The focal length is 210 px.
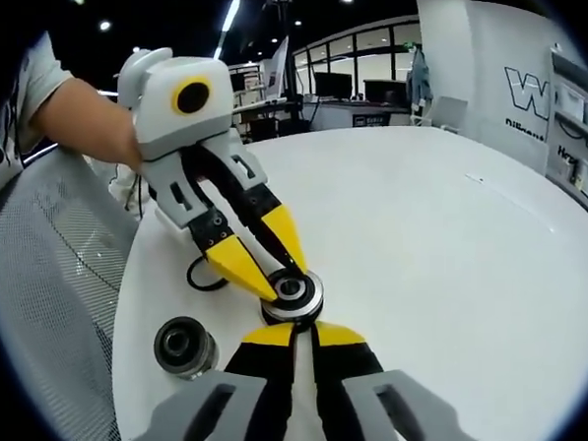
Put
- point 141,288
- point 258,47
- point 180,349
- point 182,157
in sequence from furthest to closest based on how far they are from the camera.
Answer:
point 258,47 > point 141,288 > point 182,157 > point 180,349

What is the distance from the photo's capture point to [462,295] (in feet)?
0.385

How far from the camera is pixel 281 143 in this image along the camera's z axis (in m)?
0.544

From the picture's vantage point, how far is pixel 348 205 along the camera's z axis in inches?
9.64

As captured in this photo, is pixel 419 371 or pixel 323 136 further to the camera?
pixel 323 136

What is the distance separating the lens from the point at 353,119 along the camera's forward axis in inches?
65.19

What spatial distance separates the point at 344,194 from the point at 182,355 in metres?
0.248

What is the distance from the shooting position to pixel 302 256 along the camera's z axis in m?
0.137

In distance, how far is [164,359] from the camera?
8.7cm

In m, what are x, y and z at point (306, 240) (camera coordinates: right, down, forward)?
(0.012, 0.019, 0.198)

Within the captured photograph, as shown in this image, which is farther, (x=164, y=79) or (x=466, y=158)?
(x=466, y=158)

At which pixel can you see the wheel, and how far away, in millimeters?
(292, 294), 125 millimeters

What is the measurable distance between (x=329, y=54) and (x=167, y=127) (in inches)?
153.02

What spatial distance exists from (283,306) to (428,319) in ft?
0.332

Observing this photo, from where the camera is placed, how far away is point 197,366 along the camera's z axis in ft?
0.294

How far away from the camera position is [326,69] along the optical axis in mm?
3030

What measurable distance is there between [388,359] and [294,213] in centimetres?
17.9

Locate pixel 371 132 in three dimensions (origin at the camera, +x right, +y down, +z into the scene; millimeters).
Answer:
(245, -282, 592)
